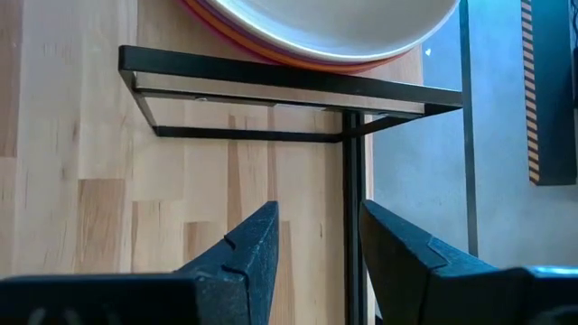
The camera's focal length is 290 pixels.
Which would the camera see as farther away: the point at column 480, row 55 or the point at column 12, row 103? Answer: the point at column 480, row 55
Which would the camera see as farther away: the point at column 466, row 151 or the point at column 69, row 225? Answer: the point at column 466, row 151
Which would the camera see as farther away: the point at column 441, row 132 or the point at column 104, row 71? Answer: the point at column 441, row 132
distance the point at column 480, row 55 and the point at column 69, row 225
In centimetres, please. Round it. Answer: 211 cm
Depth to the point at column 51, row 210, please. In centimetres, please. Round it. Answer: 26 cm
